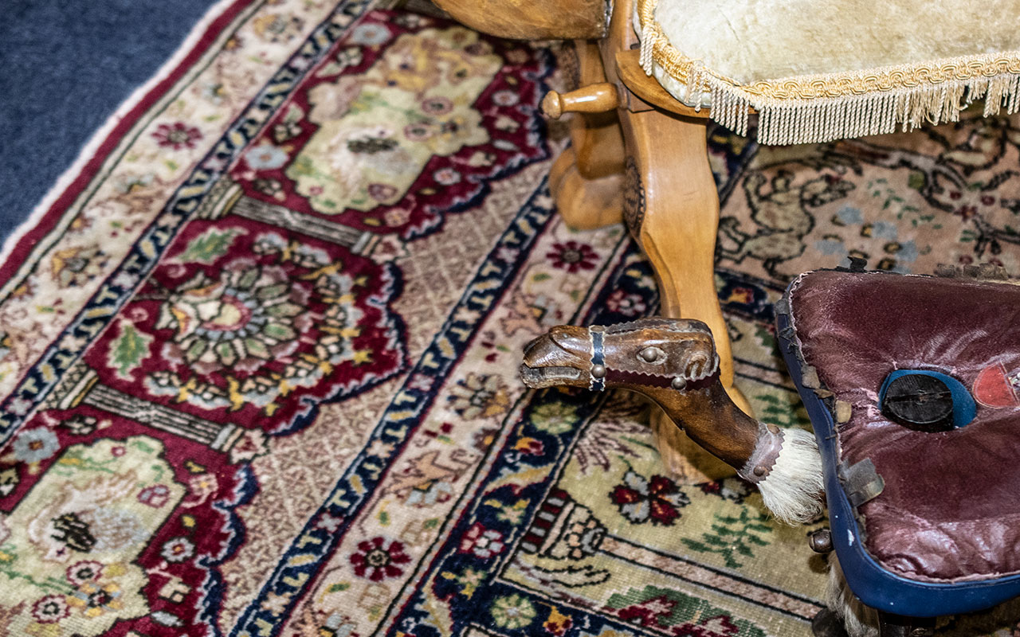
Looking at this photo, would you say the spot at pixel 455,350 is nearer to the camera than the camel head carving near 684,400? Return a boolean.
false

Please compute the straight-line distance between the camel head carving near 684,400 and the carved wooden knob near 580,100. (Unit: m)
0.347 metres

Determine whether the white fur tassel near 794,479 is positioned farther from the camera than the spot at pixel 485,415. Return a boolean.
false

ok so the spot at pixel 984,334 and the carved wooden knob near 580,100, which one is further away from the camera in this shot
the carved wooden knob near 580,100

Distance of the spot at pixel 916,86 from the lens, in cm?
146.7 centimetres

